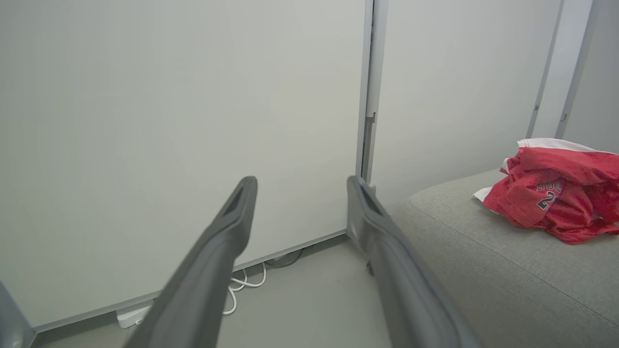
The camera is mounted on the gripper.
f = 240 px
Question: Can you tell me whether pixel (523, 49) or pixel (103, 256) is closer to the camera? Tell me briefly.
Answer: Pixel (103, 256) is closer.

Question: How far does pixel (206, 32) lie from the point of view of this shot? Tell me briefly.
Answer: It's roughly 19.8 inches from the lens.

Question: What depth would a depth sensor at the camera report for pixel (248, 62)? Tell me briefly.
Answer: That's 22.0 inches.

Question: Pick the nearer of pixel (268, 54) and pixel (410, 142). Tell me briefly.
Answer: I'd say pixel (268, 54).

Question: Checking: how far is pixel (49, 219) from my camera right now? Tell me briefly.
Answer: Its depth is about 18.7 inches.

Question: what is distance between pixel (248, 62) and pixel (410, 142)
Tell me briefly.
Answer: About 25.1 inches, straight-line.

